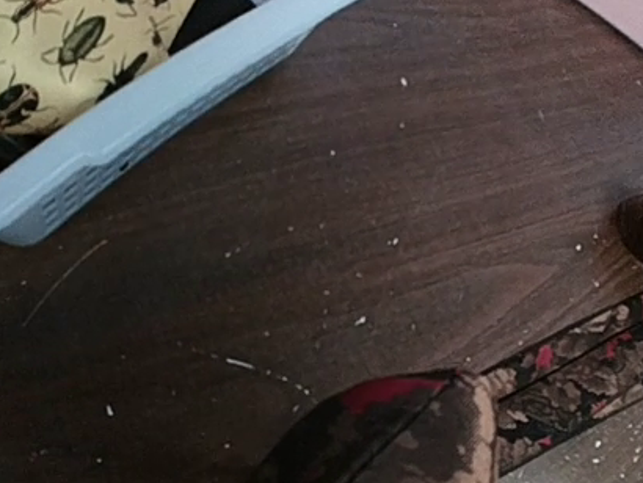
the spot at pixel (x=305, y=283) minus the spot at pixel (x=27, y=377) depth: 5 cm.
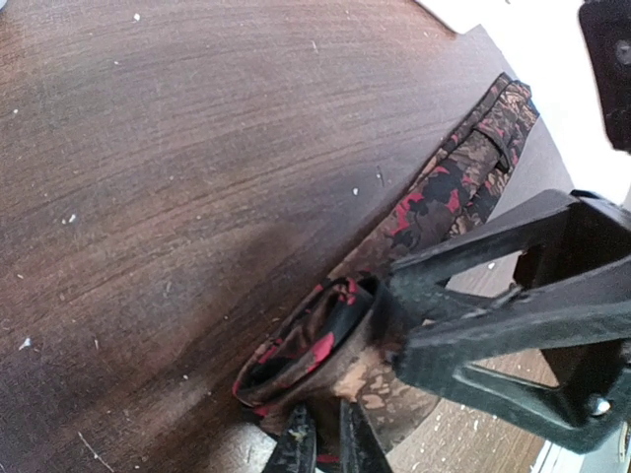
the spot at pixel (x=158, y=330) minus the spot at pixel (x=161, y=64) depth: -2 cm.
